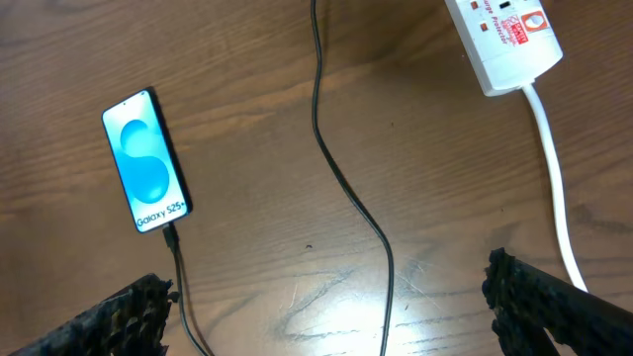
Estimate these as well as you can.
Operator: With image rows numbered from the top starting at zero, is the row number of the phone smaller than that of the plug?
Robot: No
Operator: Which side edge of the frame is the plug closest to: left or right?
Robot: Right
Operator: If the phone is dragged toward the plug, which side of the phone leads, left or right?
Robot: Right
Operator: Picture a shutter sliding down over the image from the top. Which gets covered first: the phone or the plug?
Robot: The plug
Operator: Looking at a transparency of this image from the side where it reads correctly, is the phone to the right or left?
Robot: Left
